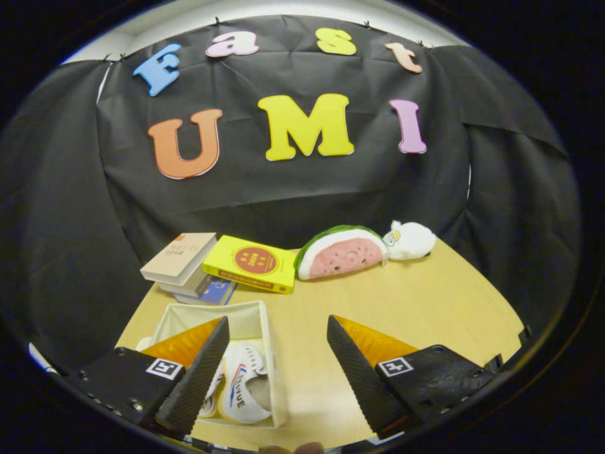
Operator: How far off is the open white storage box at column 251, row 314 from whoever took this picture? Tell me briefly.
Robot: It's about 30.8 centimetres away.
Operator: Work out how far the spot at pixel column 239, row 290 is from the camera's viewpoint. Tell me briefly.
Robot: About 54.6 centimetres.
Operator: how far the small white plush at column 410, row 239 from the yellow book at column 253, row 262
Tell me briefly.
Robot: Looks like 50.2 centimetres.
Operator: Work out how far the watermelon plush at column 341, row 253 is from the camera's viewpoint. Tell me briefly.
Robot: 55.7 centimetres or so.
Operator: Compute the norm of the vector from the tabletop at column 428, row 302 to the open white storage box at column 251, row 314. Tell me briefly.
Robot: It comes to 45.4 centimetres.
Operator: If I'm looking through this camera, how far away is the small white plush at column 410, row 239? Tell me briefly.
Robot: Maybe 60.1 centimetres.
Operator: Depth estimate for the yellow book at column 253, row 262, please. Tell me briefly.
Robot: It's roughly 55.6 centimetres from the lens.
Operator: The tabletop at column 428, row 302 closer than the spot at pixel column 264, row 313?
Robot: No
